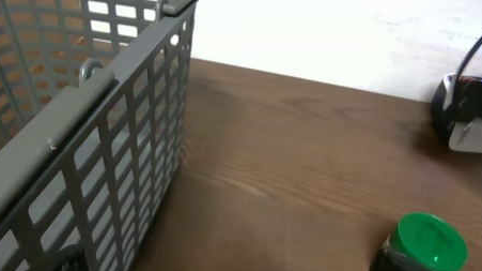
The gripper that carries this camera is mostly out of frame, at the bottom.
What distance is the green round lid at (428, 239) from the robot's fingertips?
Around 0.327 meters to the green round lid at (428, 239).

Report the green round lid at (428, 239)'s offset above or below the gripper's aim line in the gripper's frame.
The up/down move of the end effector in its own frame that lines it up with the green round lid at (428, 239) is 0.167 meters down.

